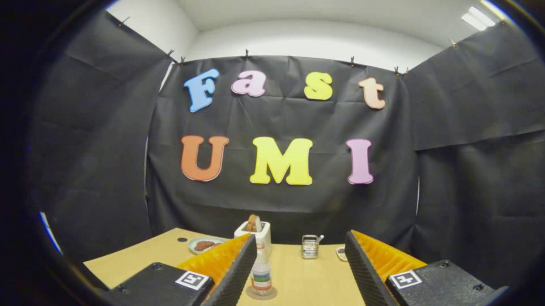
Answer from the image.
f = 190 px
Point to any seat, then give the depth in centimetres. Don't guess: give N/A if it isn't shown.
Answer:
N/A
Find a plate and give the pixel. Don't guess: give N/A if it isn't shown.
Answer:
(192, 247)
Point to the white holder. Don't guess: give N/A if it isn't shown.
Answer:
(255, 230)
